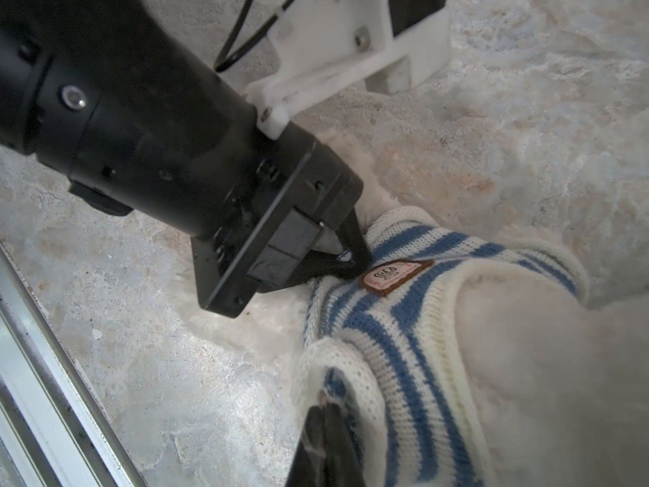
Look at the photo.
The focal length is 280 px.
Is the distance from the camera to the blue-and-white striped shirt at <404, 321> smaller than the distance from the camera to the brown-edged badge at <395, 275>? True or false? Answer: true
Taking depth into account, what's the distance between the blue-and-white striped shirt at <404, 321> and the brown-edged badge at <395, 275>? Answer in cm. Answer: approx. 3.0 centimeters
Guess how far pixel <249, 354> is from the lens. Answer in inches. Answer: approx. 7.9 inches
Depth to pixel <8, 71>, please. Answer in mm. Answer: approx. 66 millimeters
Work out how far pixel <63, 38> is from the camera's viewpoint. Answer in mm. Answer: approx. 68 millimeters
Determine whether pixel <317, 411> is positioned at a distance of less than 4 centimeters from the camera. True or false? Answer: false
